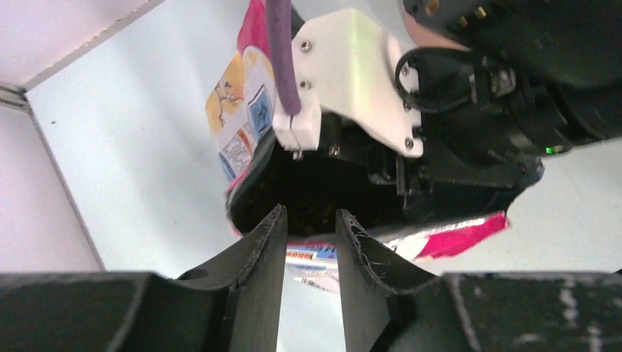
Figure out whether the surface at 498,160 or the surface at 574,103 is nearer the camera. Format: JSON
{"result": "surface at 574,103"}

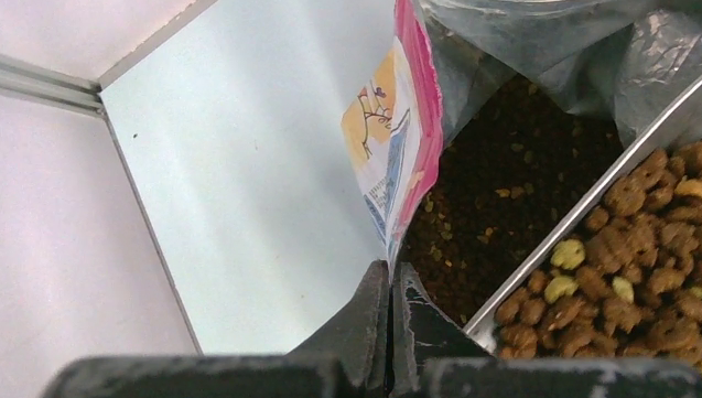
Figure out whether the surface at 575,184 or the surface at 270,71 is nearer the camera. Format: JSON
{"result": "surface at 575,184"}

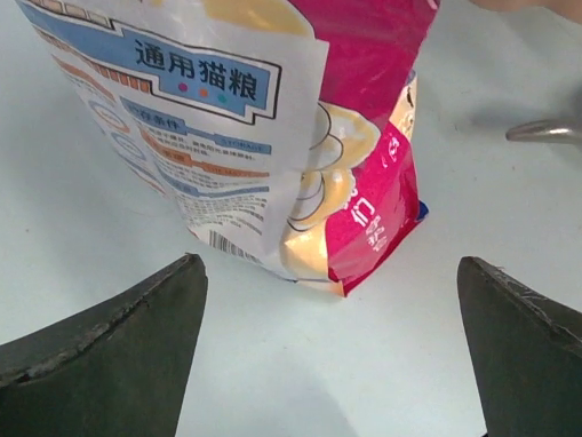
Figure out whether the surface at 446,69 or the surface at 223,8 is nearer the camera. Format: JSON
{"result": "surface at 223,8"}

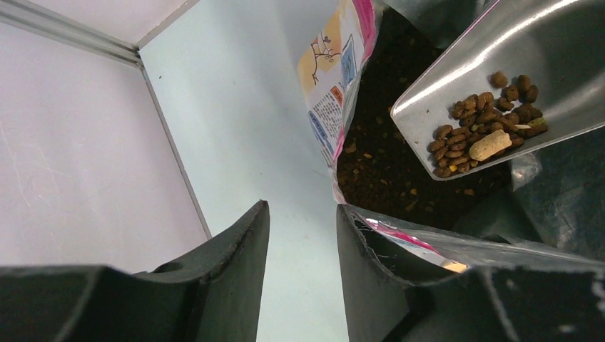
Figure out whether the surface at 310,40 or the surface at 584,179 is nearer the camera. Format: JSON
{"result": "surface at 584,179"}

